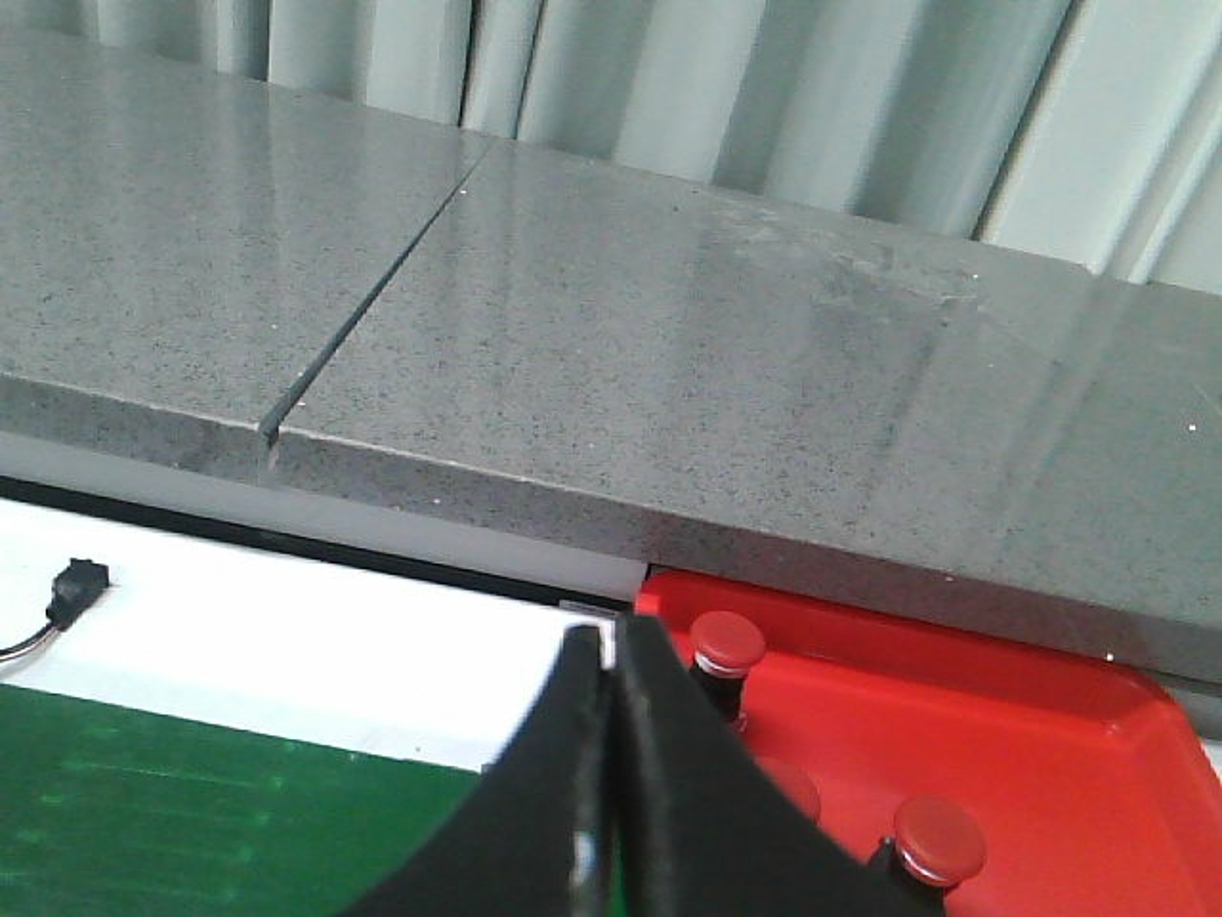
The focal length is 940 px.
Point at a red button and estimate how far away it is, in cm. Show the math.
Position in the image: (940, 841)
Edge pixels: (896, 842), (984, 842)
Size in the image = 984 - 896 = 88 px
Physical size ≈ 3.7 cm
Distance from the camera = focal length · physical size / size in the image = 940 · 3.7 / 88 = 39.5 cm
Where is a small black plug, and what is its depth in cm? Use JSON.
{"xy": [83, 581], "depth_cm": 50.9}
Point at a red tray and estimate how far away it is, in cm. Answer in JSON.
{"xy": [1083, 774], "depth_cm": 54.4}
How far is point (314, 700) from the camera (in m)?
0.486
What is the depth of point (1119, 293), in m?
1.028
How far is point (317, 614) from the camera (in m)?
0.536
